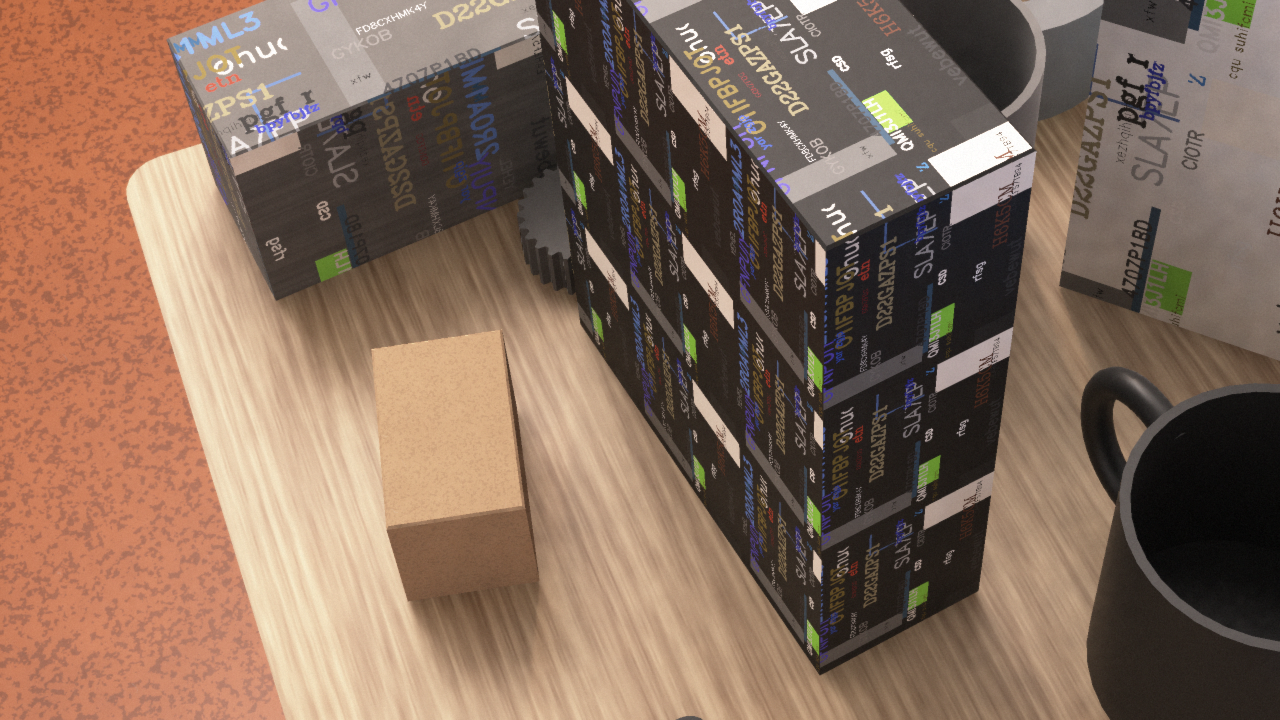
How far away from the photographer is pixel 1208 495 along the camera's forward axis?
0.656 metres

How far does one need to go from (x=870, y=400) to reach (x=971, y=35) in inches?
8.30

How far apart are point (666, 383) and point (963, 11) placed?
0.163m

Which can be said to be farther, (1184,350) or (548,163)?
(548,163)

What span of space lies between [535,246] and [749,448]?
15.4 cm

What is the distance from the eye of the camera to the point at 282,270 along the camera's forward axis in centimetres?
75.2

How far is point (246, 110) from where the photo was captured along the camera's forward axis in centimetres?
71.2

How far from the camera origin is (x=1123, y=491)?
1.954 feet

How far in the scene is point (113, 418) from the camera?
160.2cm

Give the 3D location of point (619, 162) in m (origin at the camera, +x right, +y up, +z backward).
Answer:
(-0.006, 0.057, -0.616)

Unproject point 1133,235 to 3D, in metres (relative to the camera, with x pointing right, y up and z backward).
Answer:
(0.163, 0.041, -0.707)

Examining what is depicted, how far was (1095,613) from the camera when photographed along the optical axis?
0.643m

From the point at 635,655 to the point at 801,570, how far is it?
0.234 feet

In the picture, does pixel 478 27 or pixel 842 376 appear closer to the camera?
pixel 842 376

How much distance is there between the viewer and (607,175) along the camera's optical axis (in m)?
0.633

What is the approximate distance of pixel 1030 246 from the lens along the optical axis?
75.7cm
